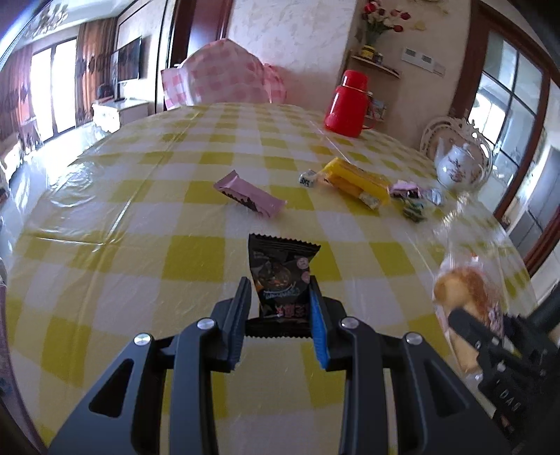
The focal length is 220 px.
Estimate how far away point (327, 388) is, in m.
0.125
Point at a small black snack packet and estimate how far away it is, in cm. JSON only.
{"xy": [282, 277], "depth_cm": 11.0}
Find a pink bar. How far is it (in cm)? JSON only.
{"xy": [250, 194], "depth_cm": 24.4}
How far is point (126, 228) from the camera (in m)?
0.199
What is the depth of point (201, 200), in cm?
26.0
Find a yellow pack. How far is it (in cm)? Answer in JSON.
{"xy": [357, 180], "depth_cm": 31.0}
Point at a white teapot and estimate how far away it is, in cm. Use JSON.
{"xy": [459, 168], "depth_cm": 47.6}
